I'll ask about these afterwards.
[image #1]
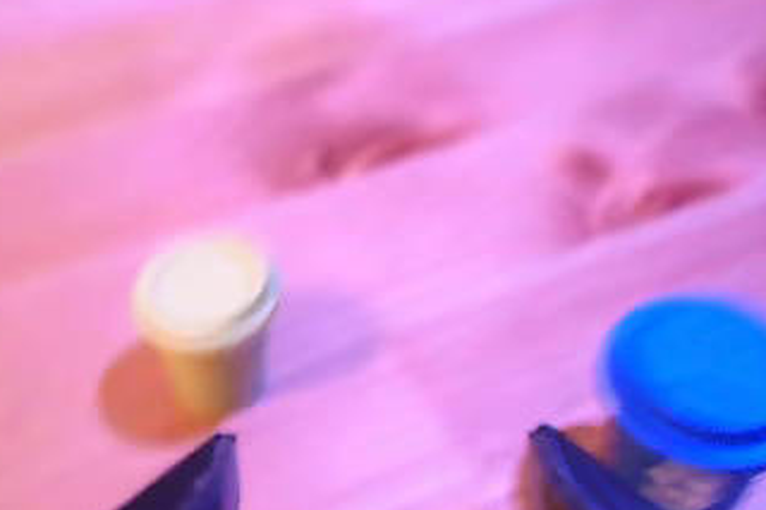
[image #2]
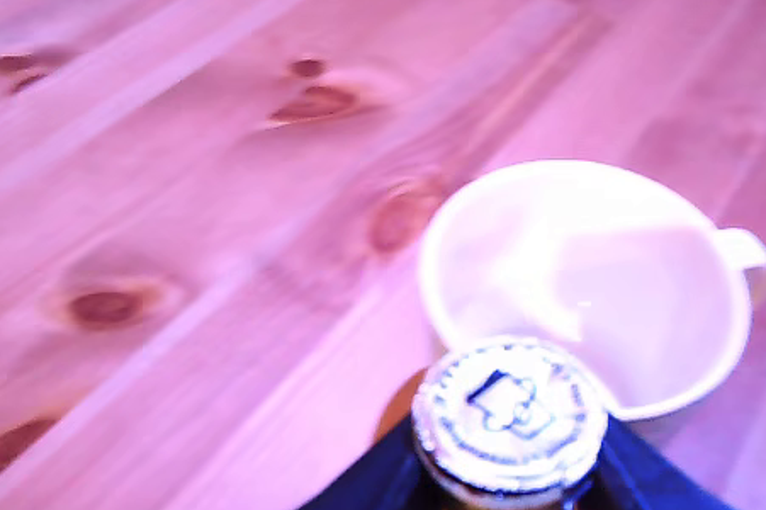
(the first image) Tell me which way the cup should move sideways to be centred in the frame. right
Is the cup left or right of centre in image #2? right
